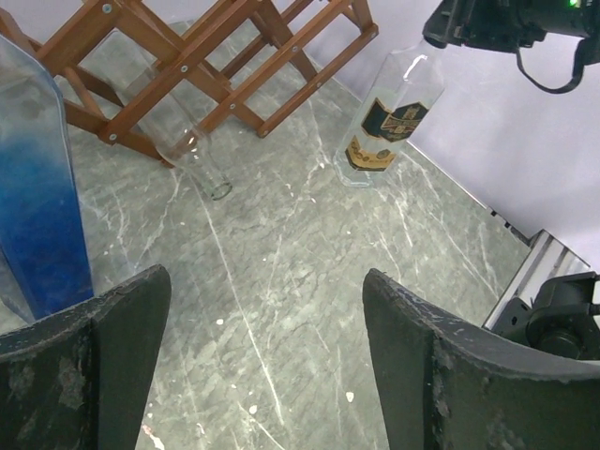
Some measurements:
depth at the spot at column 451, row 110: 71.8 cm.
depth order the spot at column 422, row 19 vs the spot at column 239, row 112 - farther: The spot at column 422, row 19.
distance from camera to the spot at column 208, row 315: 43.0 cm.
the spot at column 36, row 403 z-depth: 6.4 cm.
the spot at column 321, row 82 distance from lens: 60.0 cm.
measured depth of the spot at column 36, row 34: 55.7 cm.
